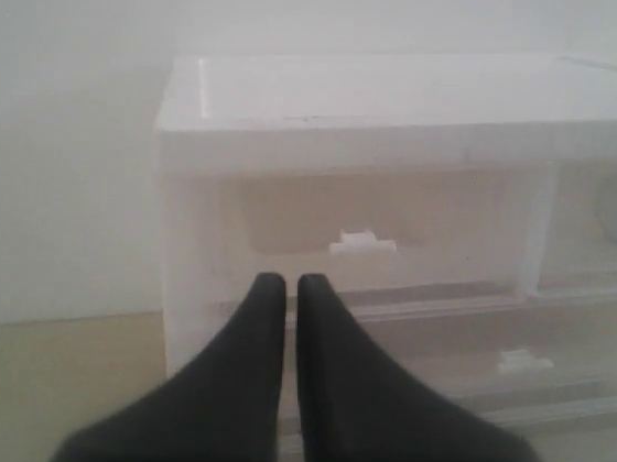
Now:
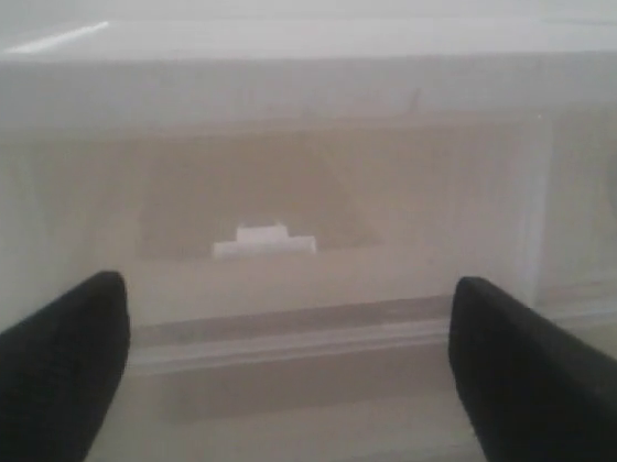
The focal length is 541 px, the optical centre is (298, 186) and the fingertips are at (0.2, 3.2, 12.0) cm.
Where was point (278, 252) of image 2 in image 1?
[371, 250]
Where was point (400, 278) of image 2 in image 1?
[446, 269]
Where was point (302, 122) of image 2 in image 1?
[394, 167]
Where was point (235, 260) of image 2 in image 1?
[344, 255]
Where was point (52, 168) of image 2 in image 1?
[226, 191]
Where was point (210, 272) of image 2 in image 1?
[327, 263]
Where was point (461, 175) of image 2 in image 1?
[488, 199]
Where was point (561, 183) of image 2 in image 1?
[559, 205]
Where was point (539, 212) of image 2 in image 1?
[542, 226]
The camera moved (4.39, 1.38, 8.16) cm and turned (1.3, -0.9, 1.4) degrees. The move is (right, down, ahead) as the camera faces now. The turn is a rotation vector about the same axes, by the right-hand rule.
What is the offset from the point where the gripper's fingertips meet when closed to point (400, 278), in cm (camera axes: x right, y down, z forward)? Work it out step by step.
Match in image 1: (446, 269)
Lens distortion: small
Corrected for the turn = (446, 269) rotated by (-1.3, 0.9, -1.4) degrees = (458, 278)
Parallax in x = 458 − 400 = 58 px
Pixels from centre = 458 − 298 = 160 px
Depth = (focal length × move right − pixels from centre × move ahead) / parallax = (541 × 4.39 − 160 × 8.16) / 58 = (2374.99 − 1305.6) / 58 = 1069.39 / 58 = 18.4 cm
Right of the camera = (x − centre x) × depth / focal length = (400 − 298) × 18.4 / 541 = 3.5 cm
Down from the camera = (y − centre y) × depth / focal length = (278 − 186) × 18.4 / 541 = 3.1 cm
Offset = (right, down, depth) − fingertips = (3.5, 3.1, 18.4) − (0.2, 3.2, 12.0) = (3.3, -0.1, 6.4) cm
Between the fingers? no
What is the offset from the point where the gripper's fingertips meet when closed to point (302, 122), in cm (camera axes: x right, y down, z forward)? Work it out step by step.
Match in image 1: (394, 167)
Lens distortion: small
Corrected for the turn = (394, 167) rotated by (-1.3, 0.9, -1.4) degrees = (402, 177)
Parallax in x = 402 − 302 = 100 px
Pixels from centre = 402 − 298 = 104 px
Depth = (focal length × move right − pixels from centre × move ahead) / parallax = (541 × 4.39 − 104 × 8.16) / 100 = (2374.99 − 848.64) / 100 = 1526.35 / 100 = 15.3 cm
Right of the camera = (x − centre x) × depth / focal length = (302 − 298) × 15.3 / 541 = 0.1 cm
Down from the camera = (y − centre y) × depth / focal length = (122 − 186) × 15.3 / 541 = -1.8 cm
Offset = (right, down, depth) − fingertips = (0.1, -1.8, 15.3) − (0.2, 3.2, 12.0) = (-0.1, -5.0, 3.3) cm
Between the fingers? no
